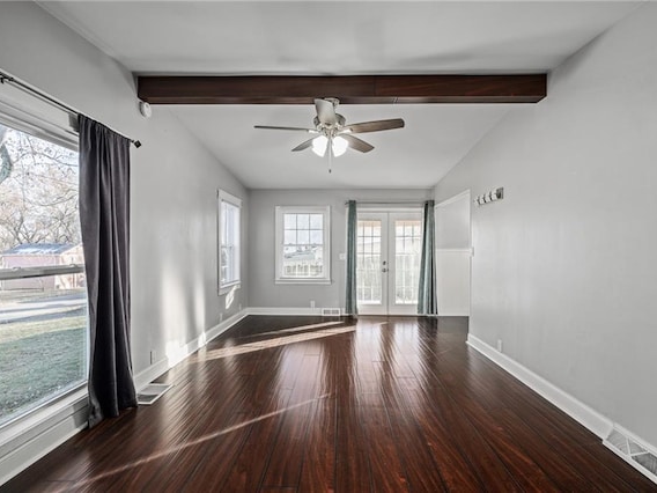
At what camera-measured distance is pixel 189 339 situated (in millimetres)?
4136

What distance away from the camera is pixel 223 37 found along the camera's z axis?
7.81 feet

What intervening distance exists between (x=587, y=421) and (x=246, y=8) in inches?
136

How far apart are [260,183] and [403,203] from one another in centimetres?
270

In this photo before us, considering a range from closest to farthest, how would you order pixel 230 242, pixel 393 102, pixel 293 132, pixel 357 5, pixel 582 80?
pixel 357 5
pixel 582 80
pixel 393 102
pixel 293 132
pixel 230 242

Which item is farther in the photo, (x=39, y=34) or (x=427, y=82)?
(x=427, y=82)

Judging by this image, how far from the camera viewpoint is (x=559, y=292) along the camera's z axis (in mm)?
2672

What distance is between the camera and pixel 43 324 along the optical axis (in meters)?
2.26

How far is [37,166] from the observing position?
2.22 meters

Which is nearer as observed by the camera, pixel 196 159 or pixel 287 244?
pixel 196 159

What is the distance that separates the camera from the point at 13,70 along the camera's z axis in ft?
6.35

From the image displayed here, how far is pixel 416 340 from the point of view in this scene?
4775mm

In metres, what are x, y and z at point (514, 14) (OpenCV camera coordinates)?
(1.11, -1.39, 2.05)

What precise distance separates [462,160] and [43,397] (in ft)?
16.4

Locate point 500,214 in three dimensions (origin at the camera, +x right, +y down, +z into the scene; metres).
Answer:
(1.85, -0.34, 3.69)

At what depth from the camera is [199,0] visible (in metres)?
2.05

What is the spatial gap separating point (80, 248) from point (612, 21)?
3812 mm

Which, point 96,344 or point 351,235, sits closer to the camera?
point 96,344

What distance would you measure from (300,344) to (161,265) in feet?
6.57

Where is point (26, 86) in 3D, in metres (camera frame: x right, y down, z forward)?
(-1.66, -0.88, 2.01)

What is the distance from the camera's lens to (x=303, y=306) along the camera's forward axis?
22.6 feet

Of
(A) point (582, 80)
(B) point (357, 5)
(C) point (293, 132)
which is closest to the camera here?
(B) point (357, 5)

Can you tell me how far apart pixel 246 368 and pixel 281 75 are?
2781 mm
